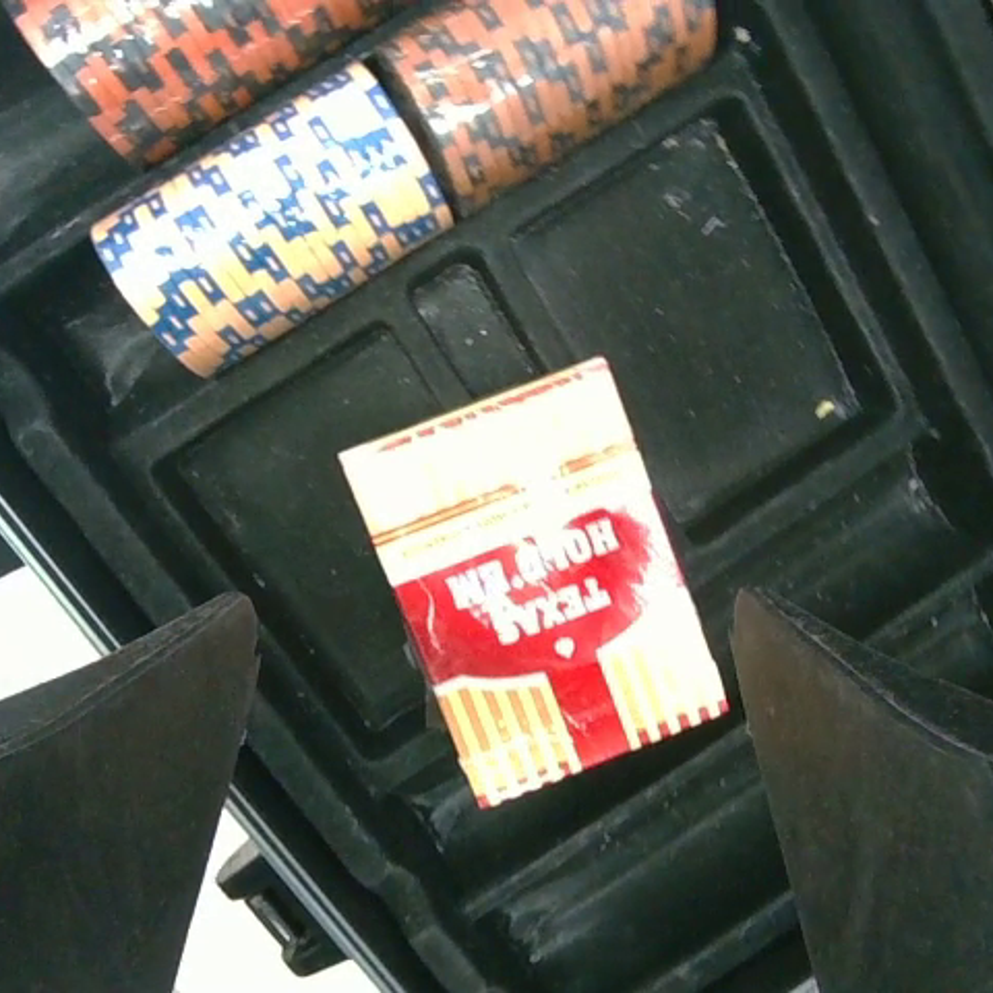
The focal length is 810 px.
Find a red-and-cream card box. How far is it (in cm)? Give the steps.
Pixel: (512, 518)
Edge pixels: (472, 406), (605, 761)
Size in the image = √((605 - 472)² + (761 - 406)²) = 379 px
Real size ≈ 9.0 cm
Depth = focal length × real size / size in the image = 810 × 9.0 / 379 = 19.2 cm
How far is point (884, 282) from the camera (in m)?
0.20
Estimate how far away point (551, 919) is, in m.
0.24
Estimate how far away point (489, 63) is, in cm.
16.6
